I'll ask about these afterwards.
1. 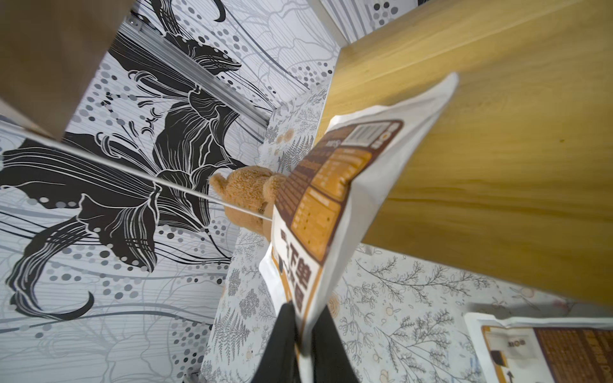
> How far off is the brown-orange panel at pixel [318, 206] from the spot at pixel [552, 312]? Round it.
Around 25 centimetres, point to point.
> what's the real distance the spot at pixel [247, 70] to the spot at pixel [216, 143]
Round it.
approx 22 centimetres
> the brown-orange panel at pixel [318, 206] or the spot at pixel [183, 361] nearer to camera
The closer one is the brown-orange panel at pixel [318, 206].
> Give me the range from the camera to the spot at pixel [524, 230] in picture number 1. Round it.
About 10 centimetres.
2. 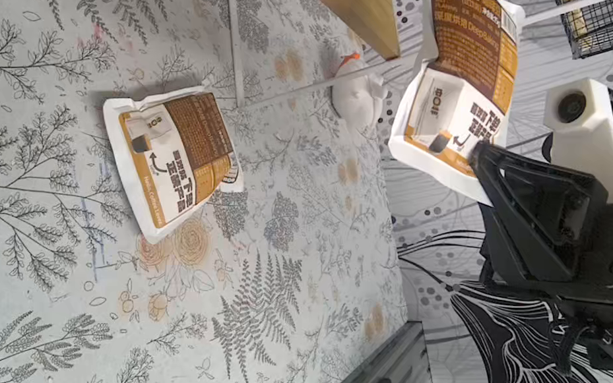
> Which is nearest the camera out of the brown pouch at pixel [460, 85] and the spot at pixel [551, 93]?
the brown pouch at pixel [460, 85]
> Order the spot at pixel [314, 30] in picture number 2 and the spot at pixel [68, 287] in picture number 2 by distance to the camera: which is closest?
Looks like the spot at pixel [68, 287] in picture number 2.
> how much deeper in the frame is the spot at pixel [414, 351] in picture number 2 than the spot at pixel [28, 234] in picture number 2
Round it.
Roughly 54 centimetres farther from the camera.
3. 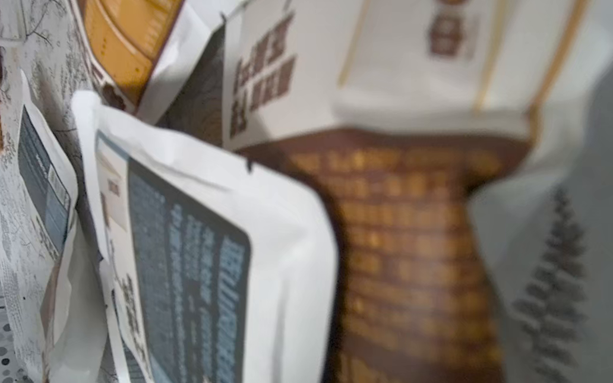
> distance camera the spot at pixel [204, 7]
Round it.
Somewhere near 10 centimetres.
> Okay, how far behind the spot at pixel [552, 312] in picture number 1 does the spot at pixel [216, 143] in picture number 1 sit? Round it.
Depth difference is 47 centimetres.
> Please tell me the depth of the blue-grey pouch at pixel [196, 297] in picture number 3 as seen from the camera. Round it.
The depth is 7 centimetres.
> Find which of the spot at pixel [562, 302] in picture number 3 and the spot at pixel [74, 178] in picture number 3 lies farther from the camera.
Farther: the spot at pixel [74, 178] in picture number 3
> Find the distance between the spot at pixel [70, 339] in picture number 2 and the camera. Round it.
Depth: 26 centimetres.
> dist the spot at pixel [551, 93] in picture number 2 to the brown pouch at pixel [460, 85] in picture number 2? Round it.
About 14 centimetres, straight-line.
